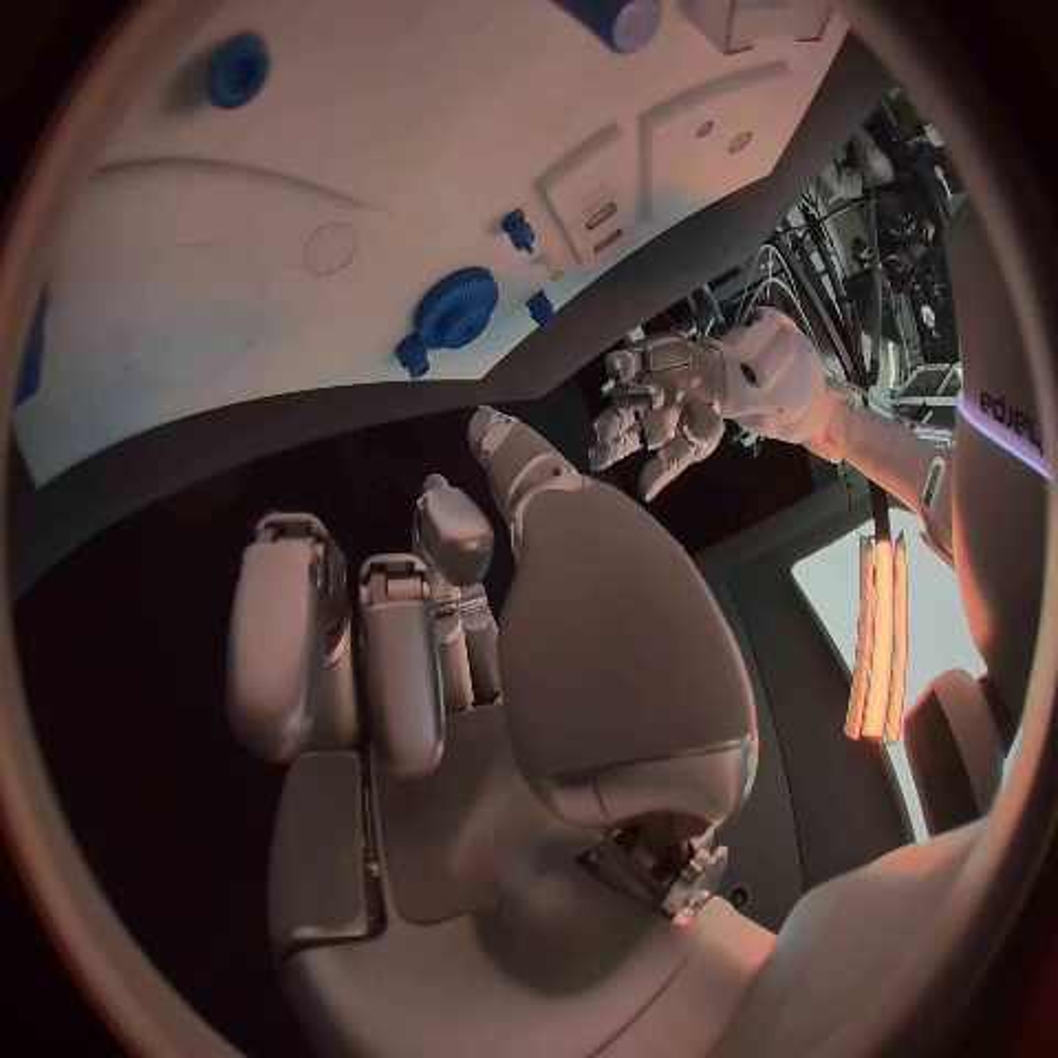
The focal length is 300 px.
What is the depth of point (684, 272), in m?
0.364
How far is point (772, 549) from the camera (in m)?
2.105
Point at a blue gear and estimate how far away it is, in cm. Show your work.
Location: (457, 309)
Opposite edges: (423, 343), (490, 276)
Span in pixels = √((490 − 423)² + (343 − 276)²) = 95 px
Physical span ≈ 5.6 cm
Distance from the camera = focal length × physical span / span in pixels = 300 × 5.6 / 95 = 17.7 cm
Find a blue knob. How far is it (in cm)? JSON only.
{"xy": [516, 225], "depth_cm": 13.2}
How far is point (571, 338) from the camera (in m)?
0.433
